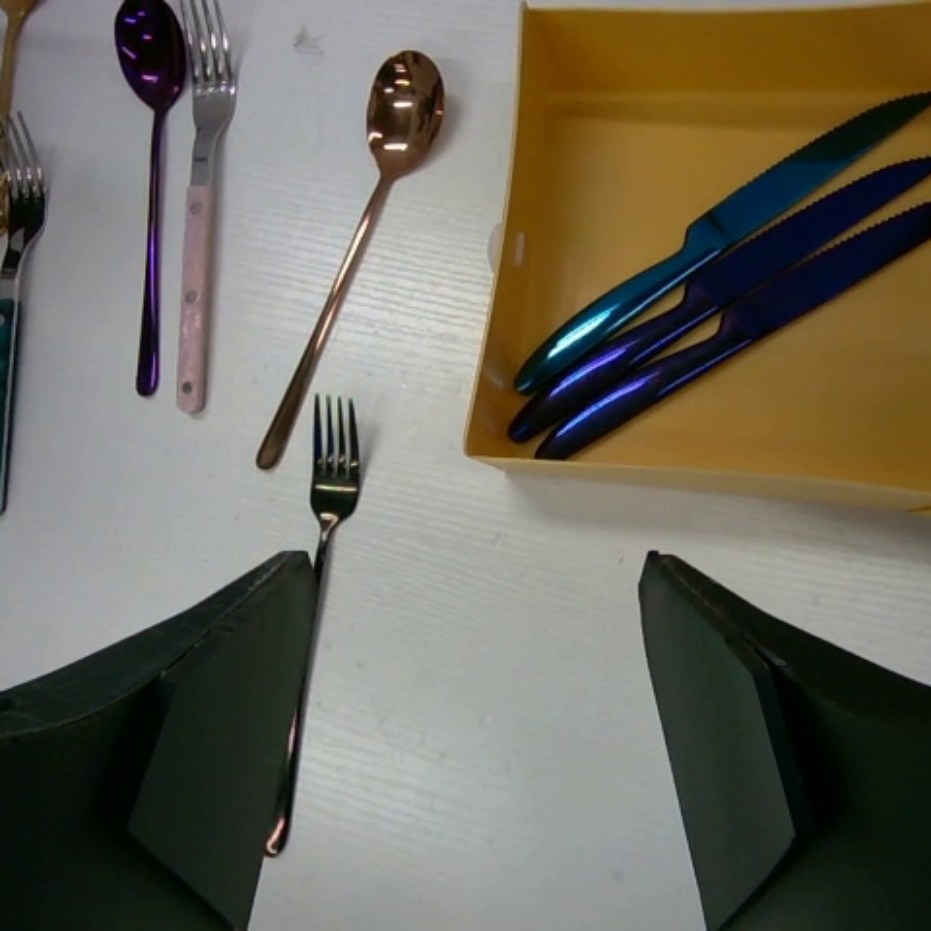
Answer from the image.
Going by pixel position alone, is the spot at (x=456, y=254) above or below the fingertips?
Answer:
Above
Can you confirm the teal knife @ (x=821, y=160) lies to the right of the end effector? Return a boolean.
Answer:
True
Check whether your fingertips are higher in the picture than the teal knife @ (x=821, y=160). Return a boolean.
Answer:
False
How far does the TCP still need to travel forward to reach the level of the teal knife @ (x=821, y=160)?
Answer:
229 mm
